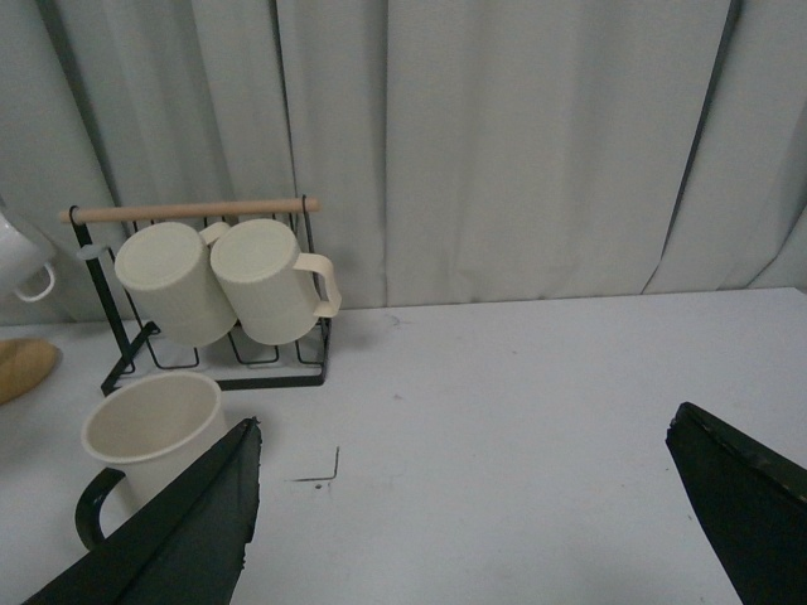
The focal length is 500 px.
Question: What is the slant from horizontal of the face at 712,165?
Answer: around 83 degrees

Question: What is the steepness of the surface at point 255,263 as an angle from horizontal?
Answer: around 29 degrees

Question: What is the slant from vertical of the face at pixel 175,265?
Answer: around 58 degrees

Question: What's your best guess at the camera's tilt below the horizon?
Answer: around 30 degrees

